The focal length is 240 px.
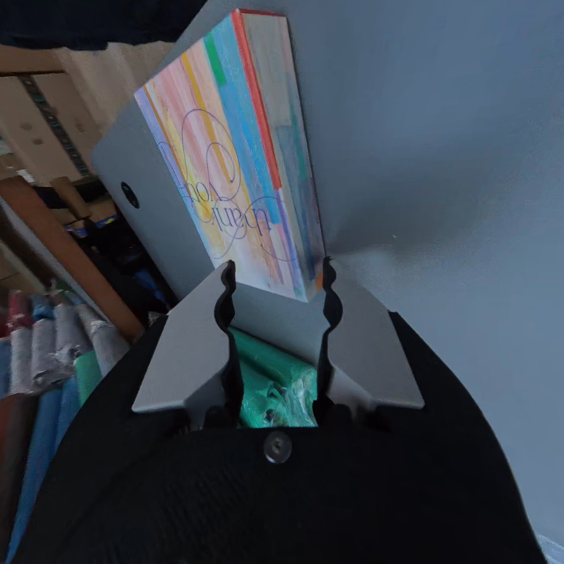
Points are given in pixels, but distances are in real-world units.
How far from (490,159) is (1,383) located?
697mm

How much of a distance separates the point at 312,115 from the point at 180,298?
1.295ft

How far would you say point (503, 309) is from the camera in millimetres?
112

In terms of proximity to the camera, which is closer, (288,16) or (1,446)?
(288,16)

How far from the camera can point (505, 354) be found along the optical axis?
0.124 metres

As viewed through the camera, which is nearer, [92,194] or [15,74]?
[92,194]

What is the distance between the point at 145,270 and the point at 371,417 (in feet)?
1.545

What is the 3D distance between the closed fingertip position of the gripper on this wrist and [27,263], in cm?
332.7

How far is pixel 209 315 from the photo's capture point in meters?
0.091

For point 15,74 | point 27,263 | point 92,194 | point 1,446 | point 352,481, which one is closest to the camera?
point 352,481

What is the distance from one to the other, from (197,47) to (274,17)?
34mm

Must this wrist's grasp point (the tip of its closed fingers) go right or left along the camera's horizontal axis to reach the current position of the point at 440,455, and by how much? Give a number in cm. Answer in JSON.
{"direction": "right", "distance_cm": 3.6}

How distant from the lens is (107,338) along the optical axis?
14.39 inches

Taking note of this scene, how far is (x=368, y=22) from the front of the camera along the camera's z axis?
3.36 inches

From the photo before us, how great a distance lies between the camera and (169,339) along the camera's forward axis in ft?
0.265

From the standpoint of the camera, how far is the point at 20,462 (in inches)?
11.23

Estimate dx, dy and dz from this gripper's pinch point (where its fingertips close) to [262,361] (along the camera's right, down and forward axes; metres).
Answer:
(-0.021, 0.105, 0.120)

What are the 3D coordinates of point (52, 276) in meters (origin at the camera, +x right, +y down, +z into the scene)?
(-2.534, -0.060, 2.612)

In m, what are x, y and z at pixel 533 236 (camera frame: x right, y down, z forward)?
(0.096, -0.018, 0.091)

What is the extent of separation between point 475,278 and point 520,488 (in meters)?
0.182

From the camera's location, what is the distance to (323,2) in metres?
0.090

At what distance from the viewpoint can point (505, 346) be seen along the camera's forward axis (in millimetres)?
122

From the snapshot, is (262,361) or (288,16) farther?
(262,361)

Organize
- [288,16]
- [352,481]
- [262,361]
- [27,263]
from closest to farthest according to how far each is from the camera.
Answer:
1. [352,481]
2. [288,16]
3. [262,361]
4. [27,263]

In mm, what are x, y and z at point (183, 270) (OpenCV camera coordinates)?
(-147, -16, 352)

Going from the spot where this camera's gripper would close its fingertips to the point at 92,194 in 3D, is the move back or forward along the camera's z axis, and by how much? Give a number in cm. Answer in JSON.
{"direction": "forward", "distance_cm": 27.5}

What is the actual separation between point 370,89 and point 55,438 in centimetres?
47.9
